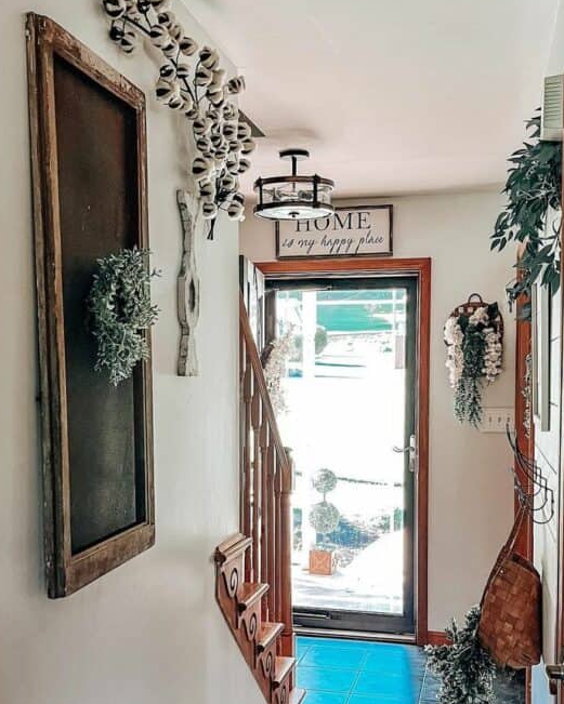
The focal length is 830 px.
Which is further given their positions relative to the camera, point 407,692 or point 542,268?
point 407,692

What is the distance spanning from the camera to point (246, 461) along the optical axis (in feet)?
9.65

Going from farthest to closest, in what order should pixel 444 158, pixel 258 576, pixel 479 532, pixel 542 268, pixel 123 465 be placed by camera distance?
pixel 479 532
pixel 444 158
pixel 258 576
pixel 542 268
pixel 123 465

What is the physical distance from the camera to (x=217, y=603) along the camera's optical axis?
2.54 metres

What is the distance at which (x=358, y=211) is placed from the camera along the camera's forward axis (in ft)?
15.6

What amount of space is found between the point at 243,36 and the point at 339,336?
105 inches

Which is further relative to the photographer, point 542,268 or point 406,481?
point 406,481

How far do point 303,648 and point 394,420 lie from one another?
140 cm

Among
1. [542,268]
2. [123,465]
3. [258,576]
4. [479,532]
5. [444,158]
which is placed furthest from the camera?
[479,532]

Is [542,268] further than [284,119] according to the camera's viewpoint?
No

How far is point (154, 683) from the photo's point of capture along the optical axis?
202 centimetres

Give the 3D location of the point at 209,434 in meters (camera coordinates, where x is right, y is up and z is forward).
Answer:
(-0.22, -0.25, 2.52)

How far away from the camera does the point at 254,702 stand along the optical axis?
9.57 ft

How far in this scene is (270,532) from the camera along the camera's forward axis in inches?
126

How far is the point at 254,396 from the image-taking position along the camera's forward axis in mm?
3045

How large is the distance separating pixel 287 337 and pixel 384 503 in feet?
3.73

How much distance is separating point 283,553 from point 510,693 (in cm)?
159

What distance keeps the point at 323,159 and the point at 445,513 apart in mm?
2070

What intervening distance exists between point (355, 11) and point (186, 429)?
48.3 inches

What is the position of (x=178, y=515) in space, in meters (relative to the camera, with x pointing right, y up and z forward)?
(-0.28, -0.44, 2.22)

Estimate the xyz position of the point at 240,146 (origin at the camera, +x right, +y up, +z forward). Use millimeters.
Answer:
(-124, 620, 2522)

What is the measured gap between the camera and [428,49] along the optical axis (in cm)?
254

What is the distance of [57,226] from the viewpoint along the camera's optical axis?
150cm
